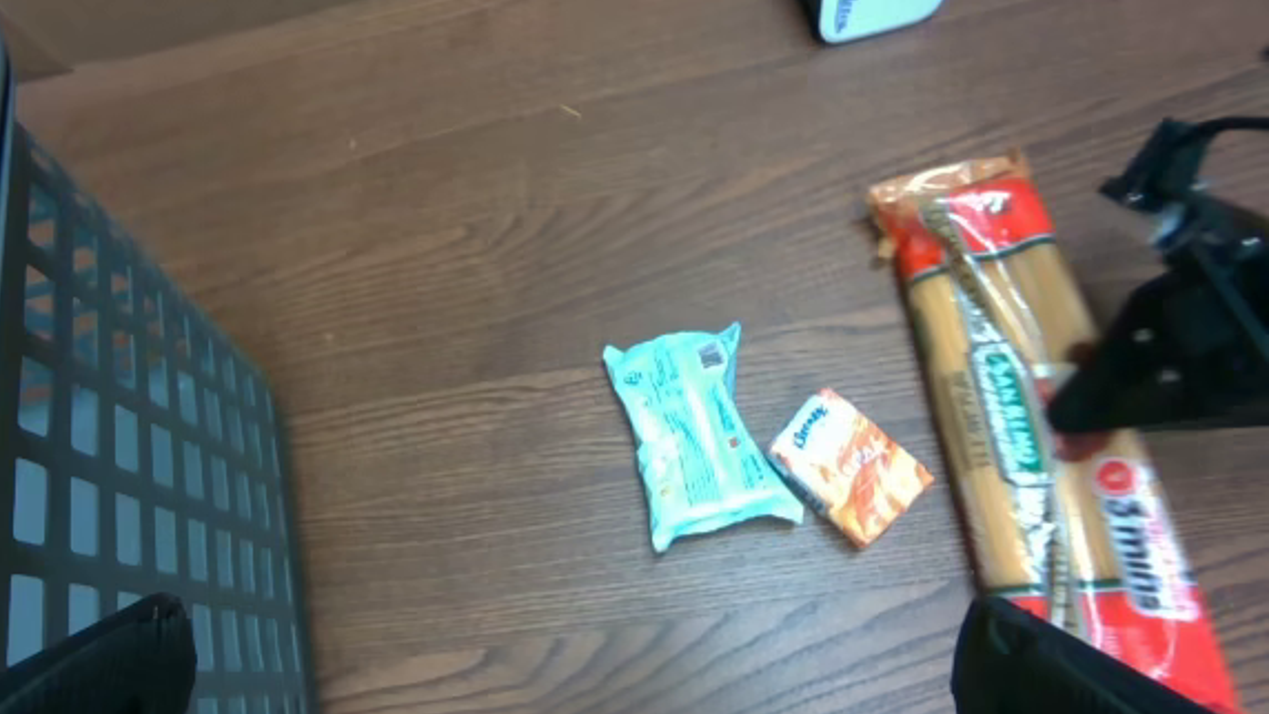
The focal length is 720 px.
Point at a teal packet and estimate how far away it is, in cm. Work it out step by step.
Position in the image: (715, 488)
Opposite edges: (676, 333), (727, 524)
Apparent span = sqrt((727 - 676)**2 + (524 - 333)**2) = 198 px
True span ~ 11.8 cm
Distance from the camera = focal length * true span / apparent span = 720 * 11.8 / 198 = 42.9 cm
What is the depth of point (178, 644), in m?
0.089
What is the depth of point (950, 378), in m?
0.396
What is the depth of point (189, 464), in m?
0.314
